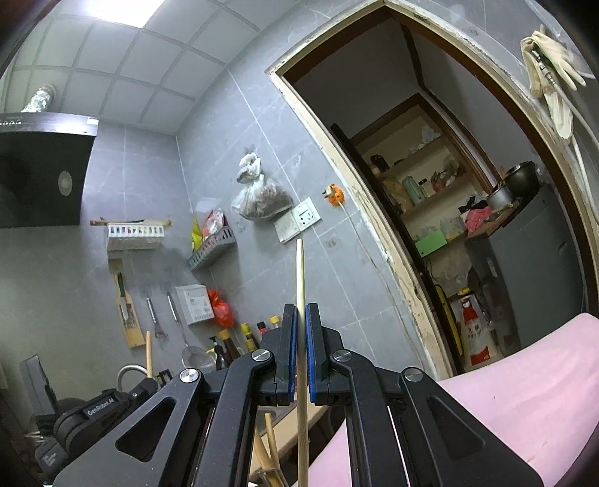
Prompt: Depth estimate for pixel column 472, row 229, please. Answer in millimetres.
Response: It's 1231 millimetres away.

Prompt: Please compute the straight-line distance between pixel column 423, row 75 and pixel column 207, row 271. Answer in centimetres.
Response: I get 199.3 centimetres.

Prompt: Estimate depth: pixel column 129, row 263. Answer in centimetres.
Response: That's 74.9 centimetres.

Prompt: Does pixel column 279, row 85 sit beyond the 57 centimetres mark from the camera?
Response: yes

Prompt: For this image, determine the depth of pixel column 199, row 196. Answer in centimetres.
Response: Pixel column 199, row 196 sits about 110.6 centimetres away.

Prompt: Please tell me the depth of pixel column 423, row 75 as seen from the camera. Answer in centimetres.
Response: Its depth is about 116.2 centimetres.

